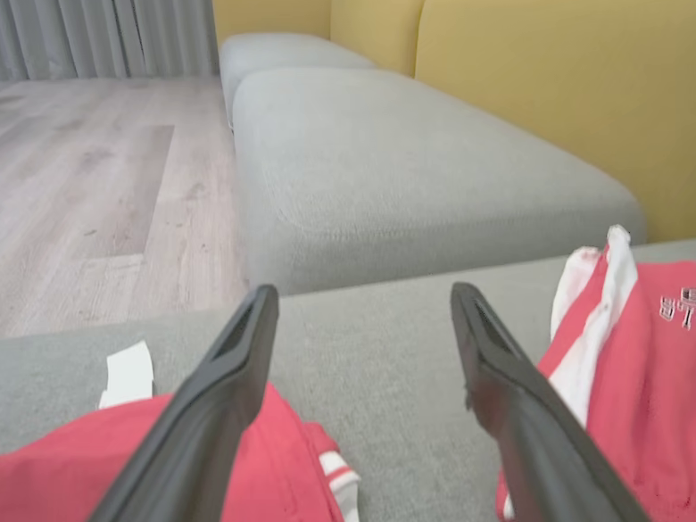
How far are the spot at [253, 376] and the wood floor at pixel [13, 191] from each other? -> Approximately 168.2 centimetres
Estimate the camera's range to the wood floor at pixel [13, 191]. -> Approximately 138.4 centimetres
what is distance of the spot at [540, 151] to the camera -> Approximately 72.3 centimetres
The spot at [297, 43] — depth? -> Approximately 196.1 centimetres
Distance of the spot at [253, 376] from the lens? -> Approximately 8.2 centimetres
